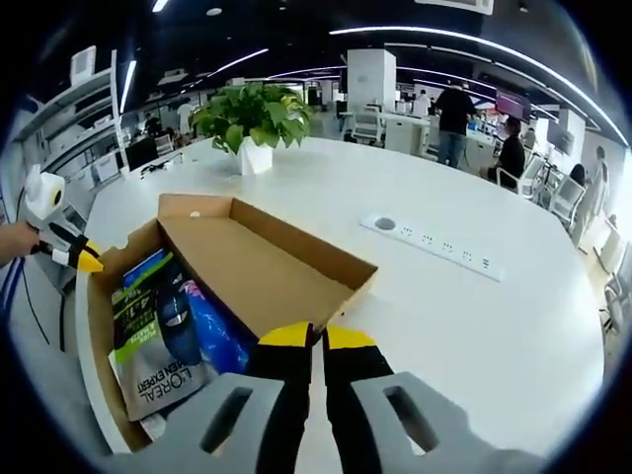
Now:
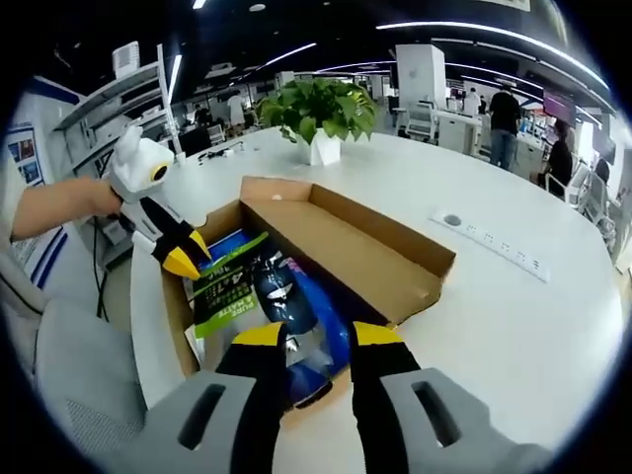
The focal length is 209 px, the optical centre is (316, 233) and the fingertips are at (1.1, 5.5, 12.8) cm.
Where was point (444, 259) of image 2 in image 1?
[363, 272]
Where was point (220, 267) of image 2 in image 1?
[133, 289]
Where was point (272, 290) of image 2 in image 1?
[171, 317]
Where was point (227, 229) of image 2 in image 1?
[148, 249]
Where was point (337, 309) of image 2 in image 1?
[233, 334]
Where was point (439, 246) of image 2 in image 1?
[357, 259]
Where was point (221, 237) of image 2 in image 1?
[145, 257]
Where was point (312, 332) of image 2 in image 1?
[200, 363]
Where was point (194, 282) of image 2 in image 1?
[114, 306]
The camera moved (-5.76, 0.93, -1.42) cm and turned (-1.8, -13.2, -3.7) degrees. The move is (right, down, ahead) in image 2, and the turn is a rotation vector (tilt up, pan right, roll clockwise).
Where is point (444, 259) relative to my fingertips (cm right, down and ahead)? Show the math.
In image 1: (363, 272)
Lens distortion: too large to triangulate
Estimated depth: about 23.6 cm
Right of the camera: about 17.0 cm
Down from the camera: about 3.4 cm
Offset = (right, down, depth) - fingertips = (17.0, 3.4, 23.6) - (1.1, 5.5, 12.8) = (15.9, -2.1, 10.8) cm
Between the fingers? no
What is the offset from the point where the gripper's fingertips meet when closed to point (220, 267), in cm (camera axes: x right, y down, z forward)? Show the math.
In image 1: (133, 289)
Lens distortion: too large to triangulate
Estimated depth: about 22.6 cm
Right of the camera: about -11.3 cm
Down from the camera: about 4.0 cm
Offset = (right, down, depth) - fingertips = (-11.3, 4.0, 22.6) - (1.1, 5.5, 12.8) = (-12.4, -1.5, 9.8) cm
Between the fingers? no
